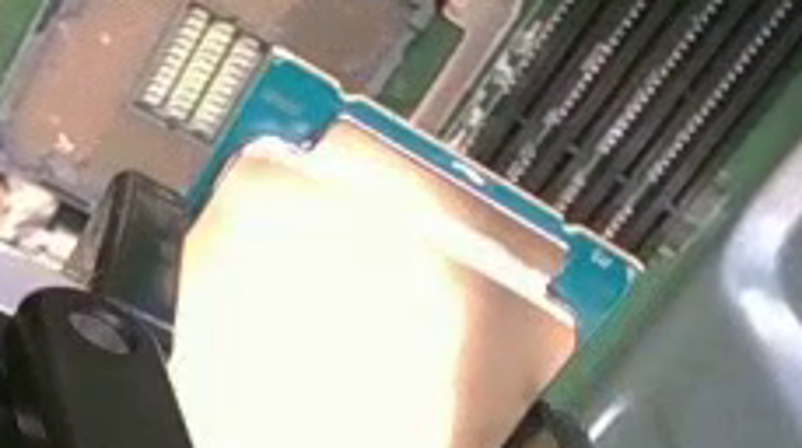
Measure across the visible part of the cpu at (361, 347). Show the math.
Real size ≈ 4.0 cm
Edges: (187, 241), (507, 436)
Size in pixels = √((507 − 187)² + (436 − 241)²) = 375 px
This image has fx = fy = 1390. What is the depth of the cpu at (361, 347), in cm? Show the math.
Depth = focal length × real size ÷ size in pixels = 1390 × 4.0 ÷ 375 = 14.8 cm
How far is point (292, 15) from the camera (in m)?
0.21
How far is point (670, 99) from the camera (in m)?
0.22
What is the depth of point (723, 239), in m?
0.23
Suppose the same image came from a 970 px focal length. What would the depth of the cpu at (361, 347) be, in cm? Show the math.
Depth = focal length × real size ÷ size in pixels = 970 × 4.0 ÷ 375 = 10.3 cm
